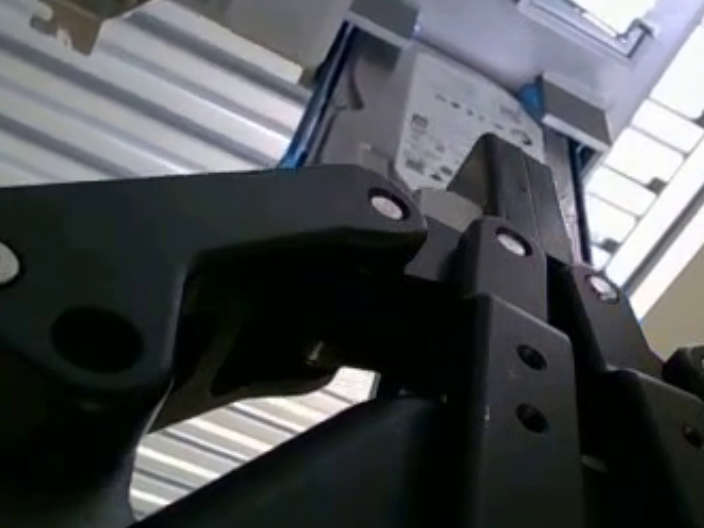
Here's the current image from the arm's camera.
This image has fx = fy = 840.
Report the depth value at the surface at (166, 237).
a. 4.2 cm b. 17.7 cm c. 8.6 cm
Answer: c
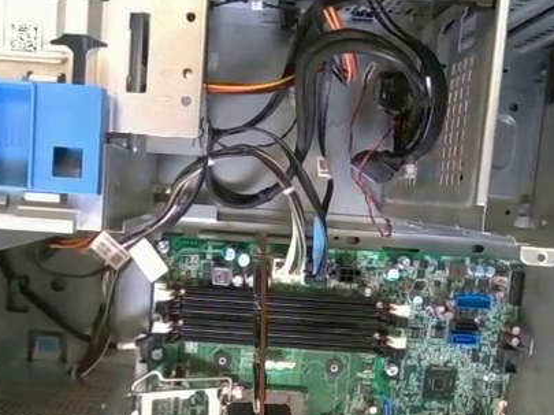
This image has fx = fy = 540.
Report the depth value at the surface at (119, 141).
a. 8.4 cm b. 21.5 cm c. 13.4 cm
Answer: b
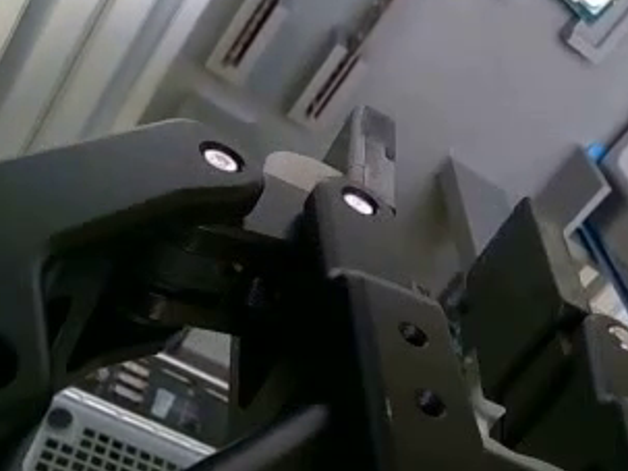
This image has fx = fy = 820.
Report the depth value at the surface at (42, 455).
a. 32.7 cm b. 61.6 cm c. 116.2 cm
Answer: a
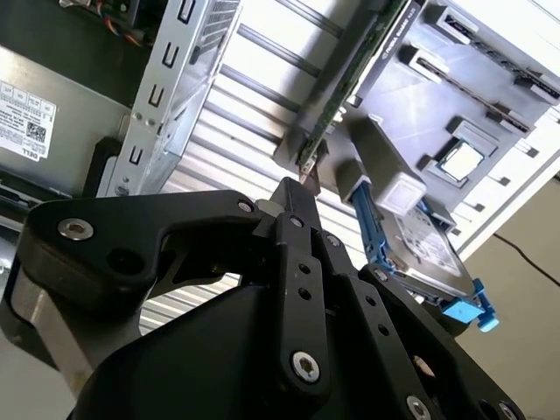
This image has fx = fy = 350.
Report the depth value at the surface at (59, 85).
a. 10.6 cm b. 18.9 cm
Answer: b
